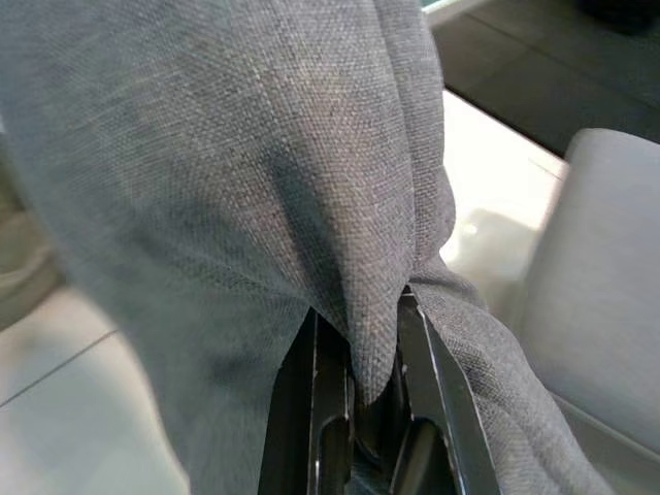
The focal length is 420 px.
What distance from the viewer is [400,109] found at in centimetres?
8.2

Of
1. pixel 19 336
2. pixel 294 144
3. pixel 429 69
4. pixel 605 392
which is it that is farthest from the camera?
pixel 19 336

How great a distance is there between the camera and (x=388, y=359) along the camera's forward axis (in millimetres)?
73

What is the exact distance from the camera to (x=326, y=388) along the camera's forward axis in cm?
6.8

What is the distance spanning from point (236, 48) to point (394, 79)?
31 mm

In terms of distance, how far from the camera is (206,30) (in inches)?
2.63

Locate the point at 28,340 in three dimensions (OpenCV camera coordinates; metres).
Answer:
(-0.670, 0.208, 0.916)

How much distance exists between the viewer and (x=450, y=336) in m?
0.099

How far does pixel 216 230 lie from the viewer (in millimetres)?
77

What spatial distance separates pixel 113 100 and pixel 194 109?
2.2 centimetres

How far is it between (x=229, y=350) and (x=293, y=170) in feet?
0.247

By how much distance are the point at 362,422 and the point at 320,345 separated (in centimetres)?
1.5

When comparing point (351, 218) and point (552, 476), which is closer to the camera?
point (351, 218)

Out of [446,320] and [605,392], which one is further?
[605,392]

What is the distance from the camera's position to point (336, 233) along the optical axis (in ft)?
0.221

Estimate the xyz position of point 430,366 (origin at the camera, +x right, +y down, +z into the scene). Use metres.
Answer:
(0.017, 0.021, 0.072)

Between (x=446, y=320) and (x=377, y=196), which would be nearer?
(x=377, y=196)

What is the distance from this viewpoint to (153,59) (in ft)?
0.236

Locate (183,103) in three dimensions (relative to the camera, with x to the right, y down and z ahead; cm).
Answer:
(-2.6, -2.4, 7.1)

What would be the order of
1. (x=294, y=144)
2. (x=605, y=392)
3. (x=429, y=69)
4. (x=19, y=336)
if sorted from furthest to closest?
1. (x=19, y=336)
2. (x=605, y=392)
3. (x=429, y=69)
4. (x=294, y=144)

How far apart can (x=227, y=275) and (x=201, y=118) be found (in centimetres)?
3.7

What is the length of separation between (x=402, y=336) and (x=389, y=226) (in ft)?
0.068

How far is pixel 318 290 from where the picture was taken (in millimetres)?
73
